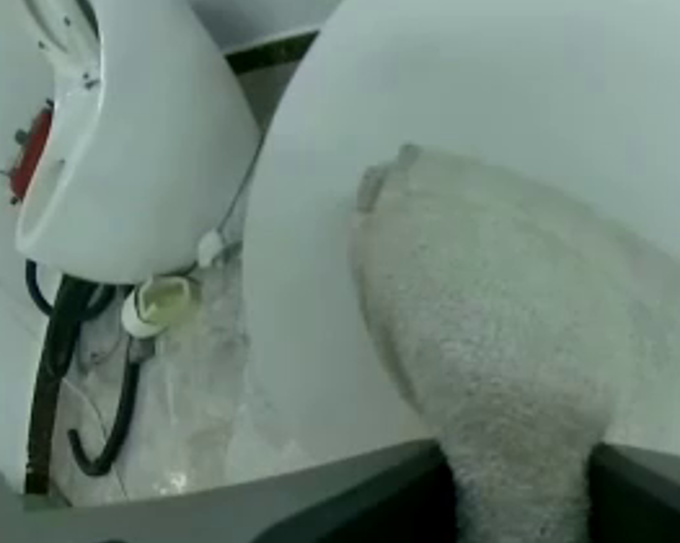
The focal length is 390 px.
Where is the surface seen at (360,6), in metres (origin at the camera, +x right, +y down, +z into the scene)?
(0.000, -0.227, 0.310)

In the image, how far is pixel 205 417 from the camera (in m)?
0.920

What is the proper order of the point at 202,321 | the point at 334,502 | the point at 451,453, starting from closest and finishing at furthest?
the point at 334,502
the point at 451,453
the point at 202,321

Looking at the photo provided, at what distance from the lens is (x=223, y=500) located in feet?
0.237

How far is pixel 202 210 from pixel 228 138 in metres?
0.188

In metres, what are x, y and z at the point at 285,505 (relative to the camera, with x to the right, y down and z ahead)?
(-0.012, 0.041, 0.070)

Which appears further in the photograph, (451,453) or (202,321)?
(202,321)

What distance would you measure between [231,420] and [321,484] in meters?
0.870

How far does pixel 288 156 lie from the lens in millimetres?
307

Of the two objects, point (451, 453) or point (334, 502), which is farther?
point (451, 453)

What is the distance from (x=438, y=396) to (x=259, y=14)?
1274 millimetres

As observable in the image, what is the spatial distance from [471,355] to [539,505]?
0.042m

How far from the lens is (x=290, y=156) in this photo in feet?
1.000

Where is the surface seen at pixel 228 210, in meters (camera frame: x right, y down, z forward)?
(-0.294, -0.153, 1.091)

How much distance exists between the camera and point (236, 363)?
90.8 centimetres

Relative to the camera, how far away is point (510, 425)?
87mm

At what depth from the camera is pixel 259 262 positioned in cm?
29.7

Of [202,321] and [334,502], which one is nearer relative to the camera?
[334,502]

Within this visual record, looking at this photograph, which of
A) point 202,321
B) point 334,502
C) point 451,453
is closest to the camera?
point 334,502

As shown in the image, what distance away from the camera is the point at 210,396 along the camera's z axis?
0.927 m

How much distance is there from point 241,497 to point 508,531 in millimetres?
63

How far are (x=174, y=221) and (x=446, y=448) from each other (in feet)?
3.251

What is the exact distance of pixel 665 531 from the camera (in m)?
0.048
